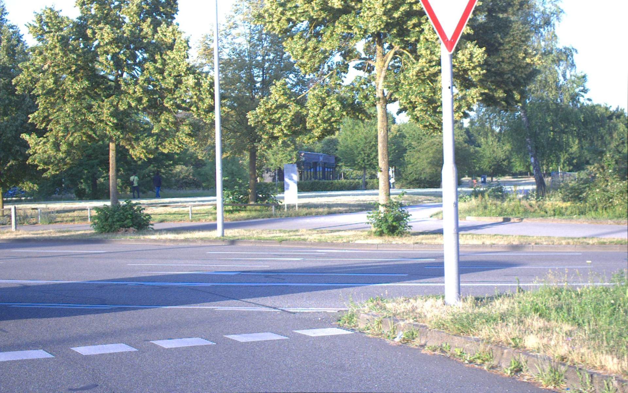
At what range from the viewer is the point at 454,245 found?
90.7 ft

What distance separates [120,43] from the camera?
111ft

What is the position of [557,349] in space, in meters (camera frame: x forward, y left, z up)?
(8.74, -1.91, -1.21)

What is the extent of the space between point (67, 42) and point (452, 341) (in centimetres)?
2536

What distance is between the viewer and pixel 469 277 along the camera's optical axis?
18.8 m

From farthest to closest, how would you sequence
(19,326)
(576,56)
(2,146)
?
(576,56), (2,146), (19,326)

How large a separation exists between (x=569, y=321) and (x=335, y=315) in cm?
354

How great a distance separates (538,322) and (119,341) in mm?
4045

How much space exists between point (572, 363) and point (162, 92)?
27965 mm

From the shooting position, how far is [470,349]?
31.4ft

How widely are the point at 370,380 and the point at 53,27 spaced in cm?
2751

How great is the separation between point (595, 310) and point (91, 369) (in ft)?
15.0

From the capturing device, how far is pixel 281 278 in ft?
62.2

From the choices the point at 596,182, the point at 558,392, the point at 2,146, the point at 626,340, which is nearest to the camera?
the point at 558,392

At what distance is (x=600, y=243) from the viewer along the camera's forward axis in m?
26.4

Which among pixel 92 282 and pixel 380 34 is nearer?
pixel 92 282

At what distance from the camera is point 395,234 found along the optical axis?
1202 inches

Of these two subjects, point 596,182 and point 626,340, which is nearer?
point 626,340

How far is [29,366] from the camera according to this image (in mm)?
9557

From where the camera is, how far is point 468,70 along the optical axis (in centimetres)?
2840

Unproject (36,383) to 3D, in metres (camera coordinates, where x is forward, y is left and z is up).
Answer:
(8.58, 2.11, -1.45)

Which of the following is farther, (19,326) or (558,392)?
(19,326)

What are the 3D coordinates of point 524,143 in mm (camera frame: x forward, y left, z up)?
(58603, -11129, 2513)
